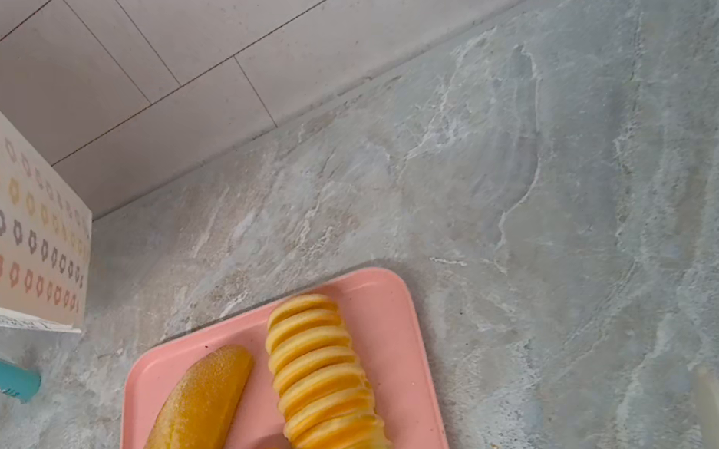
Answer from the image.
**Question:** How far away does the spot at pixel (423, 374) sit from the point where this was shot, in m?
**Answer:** 0.359 metres

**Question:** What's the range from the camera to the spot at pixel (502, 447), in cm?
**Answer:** 32.3 centimetres

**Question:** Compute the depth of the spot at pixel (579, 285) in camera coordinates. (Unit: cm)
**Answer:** 36.2 centimetres

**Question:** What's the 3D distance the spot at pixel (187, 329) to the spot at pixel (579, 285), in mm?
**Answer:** 312 millimetres

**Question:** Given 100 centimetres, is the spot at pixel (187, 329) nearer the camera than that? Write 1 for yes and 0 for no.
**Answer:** 1

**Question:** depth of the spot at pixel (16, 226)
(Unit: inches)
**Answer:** 12.7 inches

